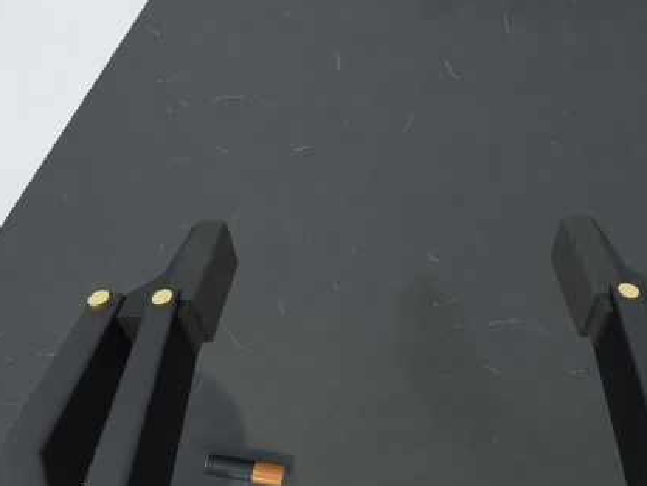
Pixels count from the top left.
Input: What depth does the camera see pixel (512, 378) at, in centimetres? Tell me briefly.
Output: The scene depth at pixel (512, 378) is 25.1 cm.
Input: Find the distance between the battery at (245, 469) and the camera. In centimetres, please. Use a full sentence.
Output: From the lens, the battery at (245, 469) is about 28.5 cm away.
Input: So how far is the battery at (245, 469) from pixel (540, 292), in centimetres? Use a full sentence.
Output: Going straight from the battery at (245, 469) to pixel (540, 292) covers 18.8 cm.
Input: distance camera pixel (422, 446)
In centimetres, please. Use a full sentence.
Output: From the viewpoint of this photo, pixel (422, 446) is 27.0 cm away.
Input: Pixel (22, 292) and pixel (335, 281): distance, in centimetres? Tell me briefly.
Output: The distance from pixel (22, 292) to pixel (335, 281) is 18.1 cm.
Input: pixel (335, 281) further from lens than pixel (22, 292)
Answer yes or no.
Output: No
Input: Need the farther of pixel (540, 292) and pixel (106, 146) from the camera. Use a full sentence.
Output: Of the two, pixel (540, 292) and pixel (106, 146), the farther is pixel (106, 146).
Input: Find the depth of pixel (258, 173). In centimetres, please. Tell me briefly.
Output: The distance between the lens and pixel (258, 173) is 26.0 cm.
